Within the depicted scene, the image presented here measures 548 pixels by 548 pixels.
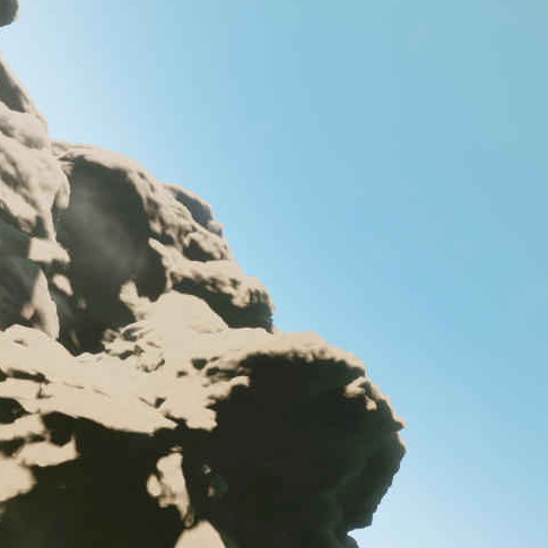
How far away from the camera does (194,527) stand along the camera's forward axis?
103ft

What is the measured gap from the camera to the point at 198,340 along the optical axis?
59.1 m

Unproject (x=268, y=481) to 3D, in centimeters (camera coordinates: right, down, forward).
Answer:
(-84, 2435, 4147)

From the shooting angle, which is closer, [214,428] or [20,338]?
[214,428]

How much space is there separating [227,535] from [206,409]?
11755mm

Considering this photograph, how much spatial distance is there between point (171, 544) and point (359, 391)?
24670mm

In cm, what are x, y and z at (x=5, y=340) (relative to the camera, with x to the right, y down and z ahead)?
(-3455, 858, 4337)

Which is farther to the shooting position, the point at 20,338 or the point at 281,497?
the point at 20,338

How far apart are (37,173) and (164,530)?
246ft

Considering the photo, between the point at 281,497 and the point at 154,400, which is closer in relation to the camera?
the point at 154,400

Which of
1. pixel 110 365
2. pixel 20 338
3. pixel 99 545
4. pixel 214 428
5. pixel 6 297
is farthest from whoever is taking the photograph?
pixel 6 297

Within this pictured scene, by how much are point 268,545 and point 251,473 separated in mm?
6909

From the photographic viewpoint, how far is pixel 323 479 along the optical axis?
42.8m

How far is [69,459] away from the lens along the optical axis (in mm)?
27059

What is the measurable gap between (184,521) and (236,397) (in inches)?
498

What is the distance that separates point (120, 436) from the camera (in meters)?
30.0

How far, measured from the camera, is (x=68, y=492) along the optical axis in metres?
26.7

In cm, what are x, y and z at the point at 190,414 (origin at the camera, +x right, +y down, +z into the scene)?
(-888, 1470, 3669)

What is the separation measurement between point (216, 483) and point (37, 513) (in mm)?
15773

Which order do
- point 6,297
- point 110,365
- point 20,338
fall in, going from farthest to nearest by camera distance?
point 6,297 → point 110,365 → point 20,338

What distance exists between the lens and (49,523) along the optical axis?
83.1ft

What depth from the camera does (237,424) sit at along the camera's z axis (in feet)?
131

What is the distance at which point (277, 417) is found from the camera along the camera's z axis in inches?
1633
